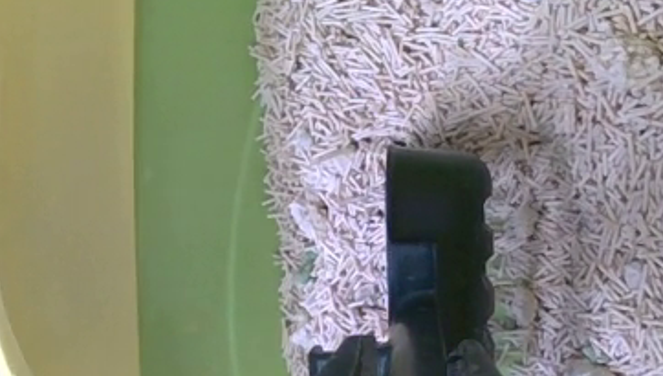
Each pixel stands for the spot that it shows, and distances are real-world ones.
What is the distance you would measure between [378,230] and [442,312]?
10.4 cm

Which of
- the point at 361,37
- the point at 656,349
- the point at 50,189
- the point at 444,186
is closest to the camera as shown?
the point at 444,186

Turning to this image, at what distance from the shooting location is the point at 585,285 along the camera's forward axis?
0.236m

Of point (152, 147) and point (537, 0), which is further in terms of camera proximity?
point (152, 147)

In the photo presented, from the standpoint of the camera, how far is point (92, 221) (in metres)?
0.266

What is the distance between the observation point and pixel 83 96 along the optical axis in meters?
0.259

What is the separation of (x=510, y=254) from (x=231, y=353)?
0.126 metres

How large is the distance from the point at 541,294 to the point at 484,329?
0.212ft

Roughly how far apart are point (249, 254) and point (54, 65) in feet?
0.354

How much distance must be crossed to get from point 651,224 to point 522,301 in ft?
0.177

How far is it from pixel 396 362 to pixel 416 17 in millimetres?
157

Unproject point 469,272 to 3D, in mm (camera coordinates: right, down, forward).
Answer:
(34, 21, 190)

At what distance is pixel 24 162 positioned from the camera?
238mm

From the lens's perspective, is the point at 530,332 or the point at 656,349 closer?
the point at 656,349

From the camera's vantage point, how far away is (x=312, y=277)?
311mm

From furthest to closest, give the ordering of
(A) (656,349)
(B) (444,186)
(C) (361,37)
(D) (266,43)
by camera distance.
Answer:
(D) (266,43) → (C) (361,37) → (A) (656,349) → (B) (444,186)

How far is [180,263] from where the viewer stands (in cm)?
30.2

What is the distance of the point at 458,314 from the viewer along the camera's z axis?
18.6 cm

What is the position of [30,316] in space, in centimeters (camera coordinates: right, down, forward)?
(-8.8, 3.8, 24.1)

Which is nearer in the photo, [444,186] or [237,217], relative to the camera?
[444,186]

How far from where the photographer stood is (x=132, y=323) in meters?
0.288

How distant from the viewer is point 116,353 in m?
0.278

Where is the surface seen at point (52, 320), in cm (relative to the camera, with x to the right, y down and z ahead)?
(-8.4, 4.1, 25.0)
